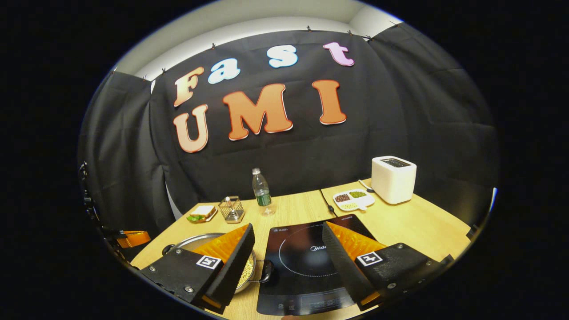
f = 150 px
Operator: i need the depth for pixel x=345, y=233
Robot: 11.5 cm
Operator: i need the depth for pixel x=269, y=216
Robot: 56.1 cm
Operator: i need the depth for pixel x=168, y=125
Robot: 70.4 cm
Operator: i need the depth for pixel x=288, y=101
Robot: 69.4 cm
Operator: i need the depth for pixel x=207, y=112
Robot: 70.1 cm
Operator: i need the depth for pixel x=203, y=134
Robot: 72.5 cm
Operator: Compute the depth of pixel x=359, y=190 in camera coordinates.
Robot: 57.8 cm
Operator: Give me the direct distance from pixel x=168, y=125 to pixel x=269, y=216.
Robot: 95.4 cm
